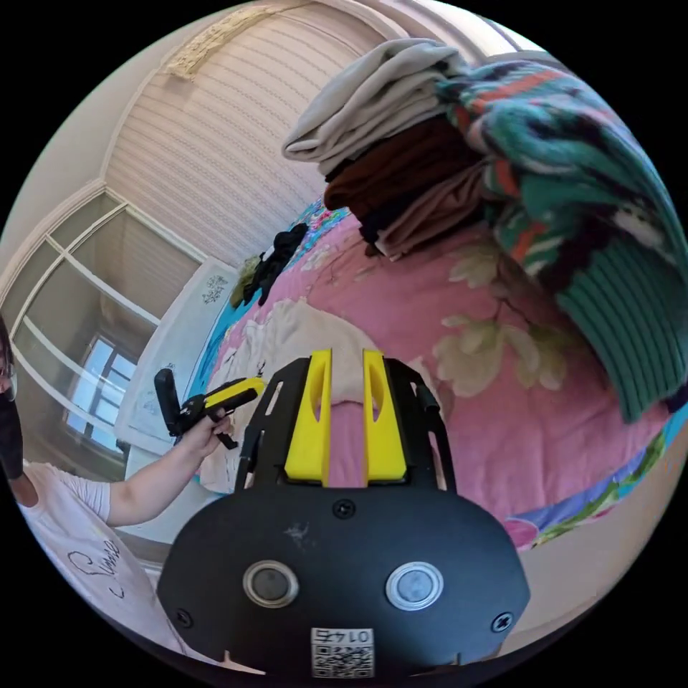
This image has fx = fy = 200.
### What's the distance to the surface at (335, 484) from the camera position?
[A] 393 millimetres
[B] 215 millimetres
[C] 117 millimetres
[B] 215 millimetres

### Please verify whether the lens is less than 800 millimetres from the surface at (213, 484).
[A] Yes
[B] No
[A] Yes

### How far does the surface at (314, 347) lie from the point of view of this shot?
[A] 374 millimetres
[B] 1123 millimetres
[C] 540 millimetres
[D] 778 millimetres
[A] 374 millimetres

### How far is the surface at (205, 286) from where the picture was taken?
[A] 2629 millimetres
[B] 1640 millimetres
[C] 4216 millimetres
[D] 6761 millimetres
[B] 1640 millimetres

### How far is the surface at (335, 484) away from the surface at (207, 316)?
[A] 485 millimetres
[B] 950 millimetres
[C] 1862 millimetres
[C] 1862 millimetres

